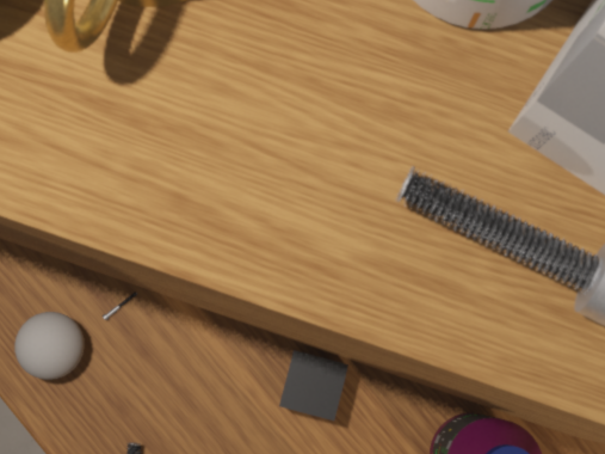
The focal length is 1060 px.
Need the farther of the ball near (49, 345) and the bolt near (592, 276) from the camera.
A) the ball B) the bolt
A) the ball
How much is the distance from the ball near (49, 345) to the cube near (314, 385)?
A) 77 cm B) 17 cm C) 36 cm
B) 17 cm
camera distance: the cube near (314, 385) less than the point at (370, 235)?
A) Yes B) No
B) No
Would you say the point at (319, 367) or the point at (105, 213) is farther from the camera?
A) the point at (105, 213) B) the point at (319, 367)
B) the point at (319, 367)
